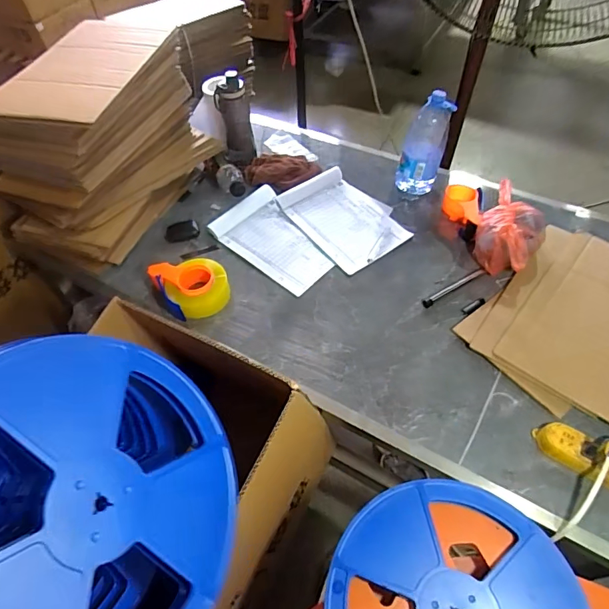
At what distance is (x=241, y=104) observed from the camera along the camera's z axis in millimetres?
1148

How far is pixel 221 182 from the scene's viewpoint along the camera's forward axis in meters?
1.220

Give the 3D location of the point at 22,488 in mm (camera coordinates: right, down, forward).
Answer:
(-262, 170, 414)

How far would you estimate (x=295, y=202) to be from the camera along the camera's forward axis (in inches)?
45.99

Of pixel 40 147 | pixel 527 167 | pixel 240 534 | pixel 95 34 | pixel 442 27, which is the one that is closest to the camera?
pixel 240 534

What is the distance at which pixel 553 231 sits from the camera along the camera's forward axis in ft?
3.409

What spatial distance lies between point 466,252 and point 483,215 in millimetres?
97

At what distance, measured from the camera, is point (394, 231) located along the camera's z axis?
1.101 metres

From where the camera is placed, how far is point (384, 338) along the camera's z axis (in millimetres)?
924

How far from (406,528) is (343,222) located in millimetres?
722

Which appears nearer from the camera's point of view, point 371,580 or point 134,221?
point 371,580

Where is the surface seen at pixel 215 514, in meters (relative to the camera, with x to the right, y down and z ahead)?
(-0.100, 0.236, 0.502)

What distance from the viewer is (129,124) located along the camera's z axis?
102.8 cm

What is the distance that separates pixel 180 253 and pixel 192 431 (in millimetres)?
656

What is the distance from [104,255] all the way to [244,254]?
1.051ft

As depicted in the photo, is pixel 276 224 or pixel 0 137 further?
pixel 276 224

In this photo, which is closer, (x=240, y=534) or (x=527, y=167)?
(x=240, y=534)

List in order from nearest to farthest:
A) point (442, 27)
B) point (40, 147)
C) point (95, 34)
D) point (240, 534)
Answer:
1. point (240, 534)
2. point (40, 147)
3. point (95, 34)
4. point (442, 27)

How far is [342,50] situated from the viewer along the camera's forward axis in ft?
7.989

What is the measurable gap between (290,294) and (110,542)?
660 millimetres

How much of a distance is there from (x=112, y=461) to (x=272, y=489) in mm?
460

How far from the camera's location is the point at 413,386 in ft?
2.801

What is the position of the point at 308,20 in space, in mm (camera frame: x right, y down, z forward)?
(24, -1539, 2424)
